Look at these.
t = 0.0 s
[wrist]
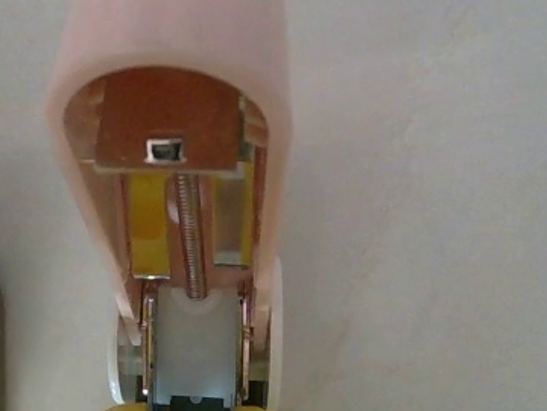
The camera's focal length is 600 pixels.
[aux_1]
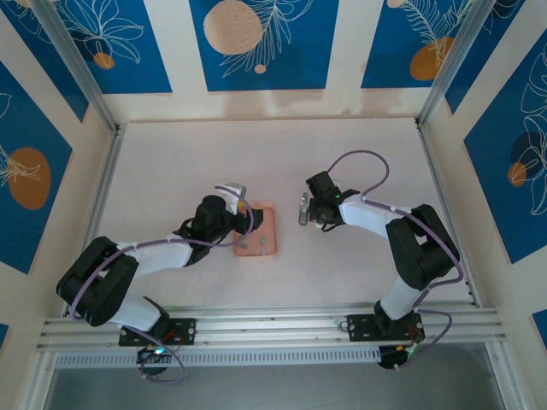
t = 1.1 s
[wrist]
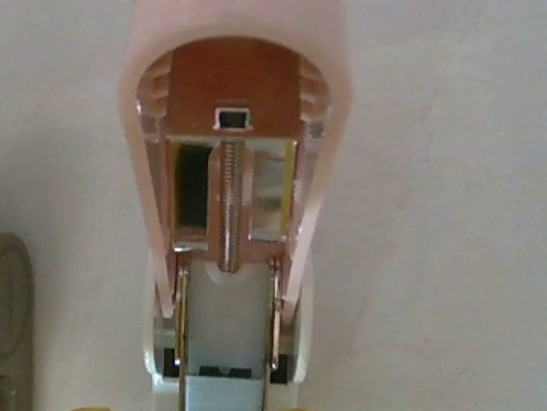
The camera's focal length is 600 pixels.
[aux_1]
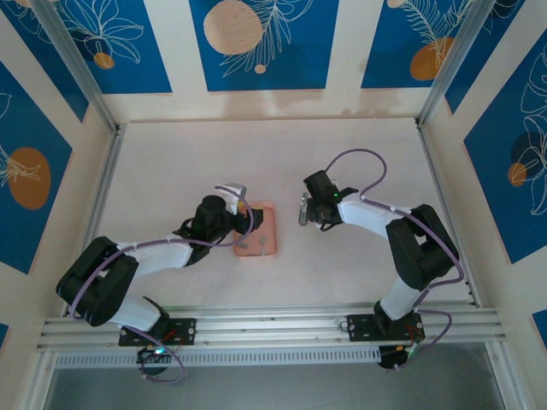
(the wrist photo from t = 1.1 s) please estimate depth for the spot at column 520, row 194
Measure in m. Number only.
0.123
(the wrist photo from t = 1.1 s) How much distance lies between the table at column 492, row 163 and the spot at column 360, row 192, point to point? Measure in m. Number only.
0.026
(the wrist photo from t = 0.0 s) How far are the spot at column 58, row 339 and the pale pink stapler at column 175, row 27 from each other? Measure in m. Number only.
0.085
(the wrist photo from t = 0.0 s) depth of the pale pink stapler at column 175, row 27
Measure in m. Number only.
0.047
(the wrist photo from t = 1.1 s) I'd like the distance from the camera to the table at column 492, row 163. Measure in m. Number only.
0.123
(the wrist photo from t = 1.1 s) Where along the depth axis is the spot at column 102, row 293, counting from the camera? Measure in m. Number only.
0.117
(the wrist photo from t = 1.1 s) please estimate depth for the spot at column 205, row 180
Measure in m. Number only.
0.078
